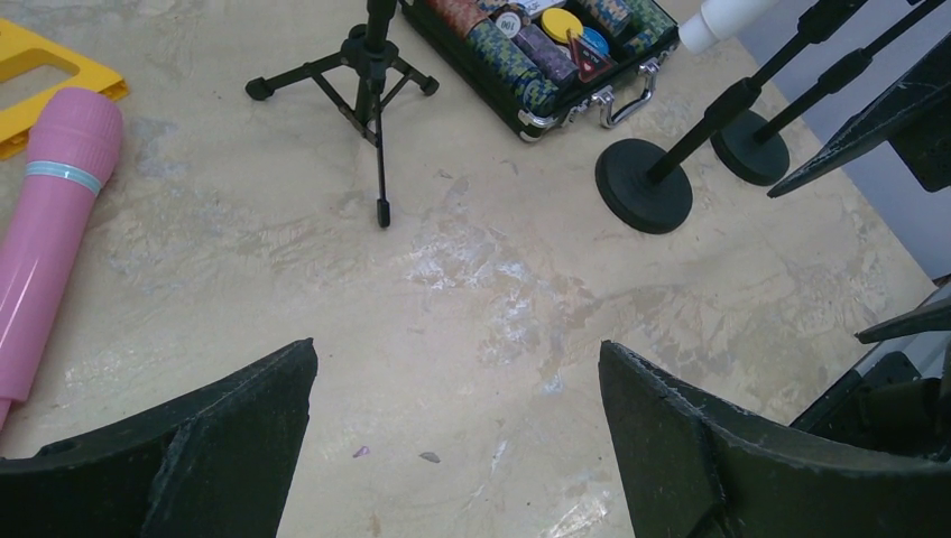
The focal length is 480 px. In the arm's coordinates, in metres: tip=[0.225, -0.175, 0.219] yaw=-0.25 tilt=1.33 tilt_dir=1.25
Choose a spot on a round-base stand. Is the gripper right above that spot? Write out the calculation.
Round-base stand: at (648, 204)
Spot straight below the gripper: (376, 442)
Gap right in the picture ≈ 0.242 m
Gap up in the picture ≈ 0.233 m
Picture right, in the arm's axes = (cos(yaw), sin(yaw)) = (cos(-0.25), sin(-0.25)) = (0.969, -0.247)
Picture up, in the arm's axes = (-sin(yaw), cos(yaw)) = (0.247, 0.969)
Move = gap right · picture right + gap up · picture up = 0.242 · (0.969, -0.247) + 0.233 · (0.247, 0.969) = (0.292, 0.166) m
New position = tip + move = (0.225, -0.175) + (0.292, 0.166) = (0.517, -0.009) m
Length of the move = √(0.292² + 0.166²) = 0.336 m
Lined up (within 0.02 m)? 0.336 ≥ 0.02, so no
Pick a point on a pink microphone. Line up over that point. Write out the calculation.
Pink microphone: at (74, 145)
Spot straight below the gripper: (376, 442)
Gap right in the picture ≈ -0.212 m
Gap up in the picture ≈ 0.163 m
Picture right, in the arm's axes = (cos(yaw), sin(yaw)) = (cos(-0.25), sin(-0.25)) = (0.969, -0.247)
Picture up, in the arm's axes = (-sin(yaw), cos(yaw)) = (0.247, 0.969)
Move = gap right · picture right + gap up · picture up = -0.212 · (0.969, -0.247) + 0.163 · (0.247, 0.969) = (-0.165, 0.210) m
New position = tip + move = (0.225, -0.175) + (-0.165, 0.210) = (0.060, 0.035) m
Length of the move = √((-0.165)² + 0.210²) = 0.267 m
Lined up before moving (within 0.02 m)? 0.267 ≥ 0.02, so no
